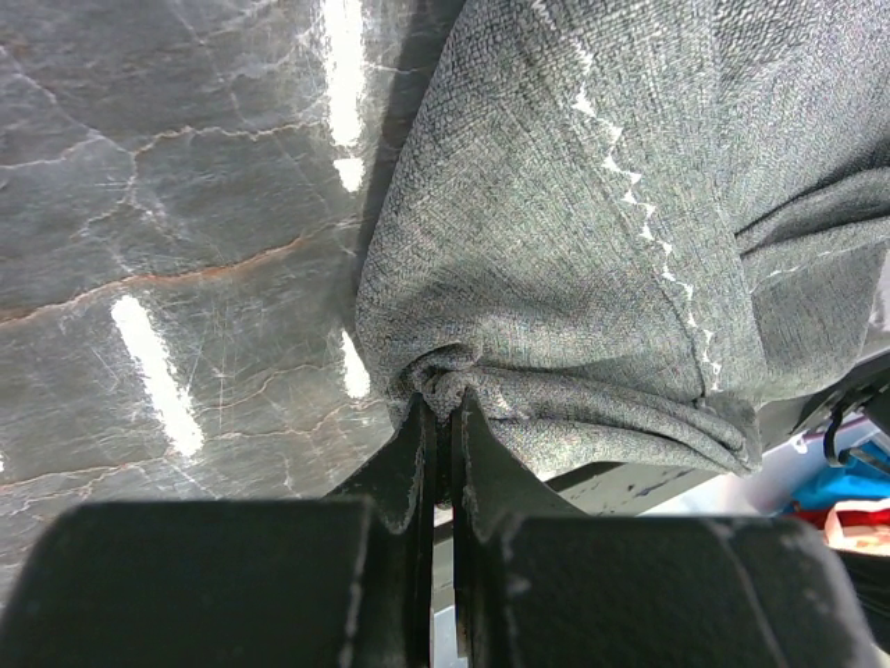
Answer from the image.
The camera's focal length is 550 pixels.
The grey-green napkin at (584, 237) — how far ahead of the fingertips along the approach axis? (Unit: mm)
34mm
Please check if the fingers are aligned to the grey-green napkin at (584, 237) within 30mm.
No
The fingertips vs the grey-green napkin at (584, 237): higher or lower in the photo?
Lower
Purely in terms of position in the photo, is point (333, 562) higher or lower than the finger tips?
Lower
